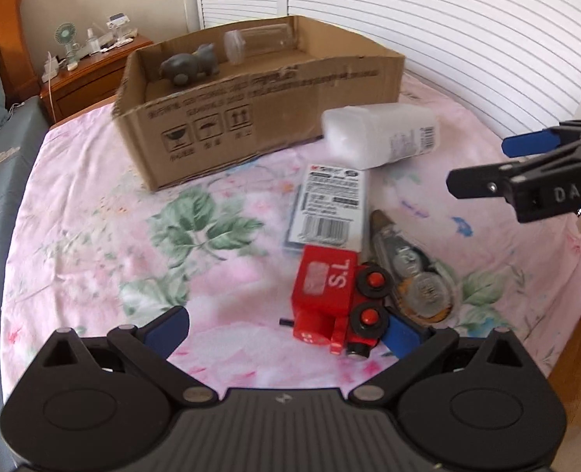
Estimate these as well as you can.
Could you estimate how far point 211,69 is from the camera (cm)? About 31.4 centimetres
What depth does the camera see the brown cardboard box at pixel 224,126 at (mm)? About 204 millimetres
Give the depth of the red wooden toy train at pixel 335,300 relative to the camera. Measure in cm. About 13.5 centimetres
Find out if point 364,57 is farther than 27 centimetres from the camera No
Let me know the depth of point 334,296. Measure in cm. About 13.6 centimetres
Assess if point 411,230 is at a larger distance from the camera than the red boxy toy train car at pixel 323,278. Yes
